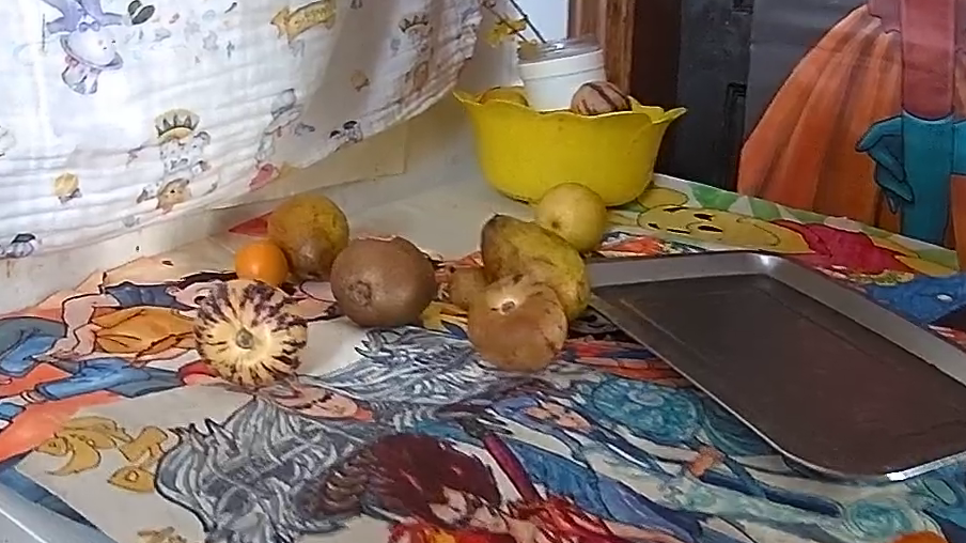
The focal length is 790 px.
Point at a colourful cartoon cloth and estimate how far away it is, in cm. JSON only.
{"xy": [429, 479], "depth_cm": 27.7}
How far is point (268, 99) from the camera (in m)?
0.491
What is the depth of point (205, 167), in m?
0.470
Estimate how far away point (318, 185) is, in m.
0.627
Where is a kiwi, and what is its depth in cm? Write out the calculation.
Location: (383, 283)
Endpoints: (330, 282), (436, 282)
Size in the image = 436 - 330 = 106 px
Physical size ≈ 5.7 cm
Distance = focal length * physical size / size in the image = 790 * 5.7 / 106 = 42.5 cm
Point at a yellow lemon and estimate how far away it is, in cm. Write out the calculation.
Location: (573, 212)
Endpoints: (545, 193), (603, 234)
Size in the image = sqrt((603 - 545)^2 + (234 - 193)^2) = 71 px
Physical size ≈ 5.2 cm
Distance = focal length * physical size / size in the image = 790 * 5.2 / 71 = 57.9 cm
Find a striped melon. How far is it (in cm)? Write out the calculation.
Location: (249, 335)
Endpoints: (224, 283), (275, 384)
Size in the image = sqrt((275 - 224)^2 + (384 - 283)^2) = 113 px
Physical size ≈ 5.0 cm
Distance = focal length * physical size / size in the image = 790 * 5.0 / 113 = 35.0 cm
